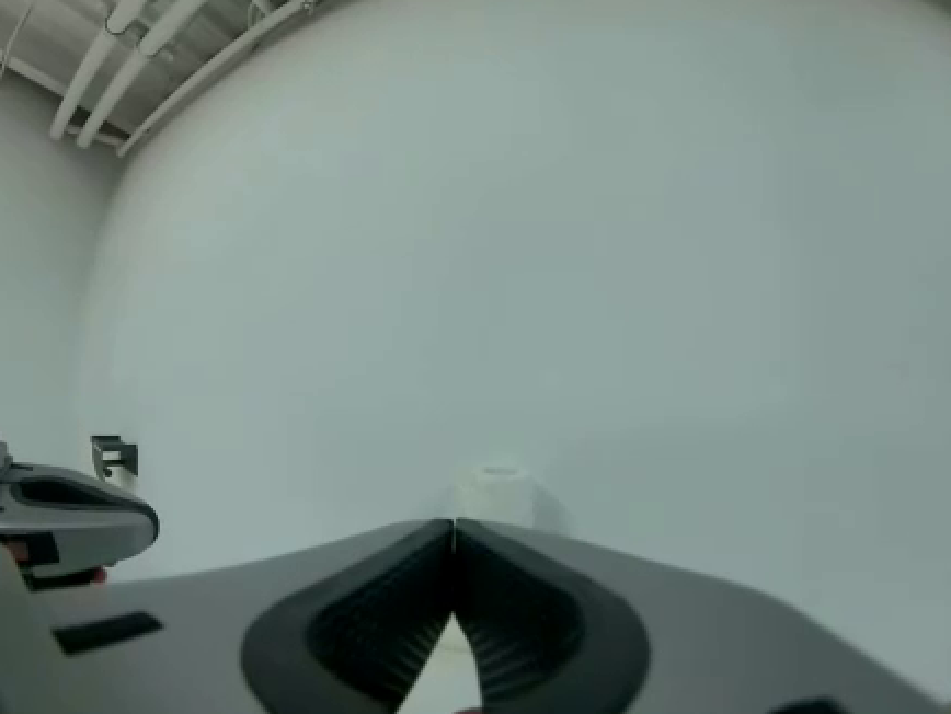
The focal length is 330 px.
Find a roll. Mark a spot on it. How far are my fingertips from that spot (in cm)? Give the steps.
Where the fingertips would meet: at (434, 512), depth: about 10.7 cm
Roll: at (498, 489), depth: about 37.6 cm
Ahead = object depth - fingertip depth = 37.6 - 10.7 = 26.9 cm
Right of the fingertips: about 5.9 cm
Down from the fingertips: about 10.5 cm
Distance = sqrt(ahead^2 + right^2 + down^2) = sqrt(26.9^2 + 5.9^2 + 10.5^2) = 29.5 cm
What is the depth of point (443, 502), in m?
0.405
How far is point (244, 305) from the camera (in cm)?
59.5
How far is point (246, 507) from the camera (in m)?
0.528
